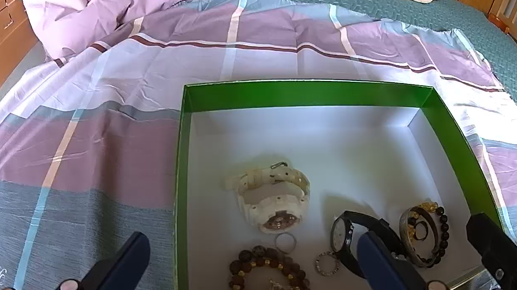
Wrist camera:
Is the white watch located at x=278, y=212 more than 120 millimetres in width? (yes/no) -> No
How far into the scene is the white watch located at x=278, y=212, counting from the camera? -> Around 199 millimetres
What's the distance from my viewpoint to the patterned bedspread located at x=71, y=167? -> Around 250 millimetres
Estimate the true distance between the white watch located at x=278, y=212 and the black watch located at x=341, y=230. -> Around 57 millimetres
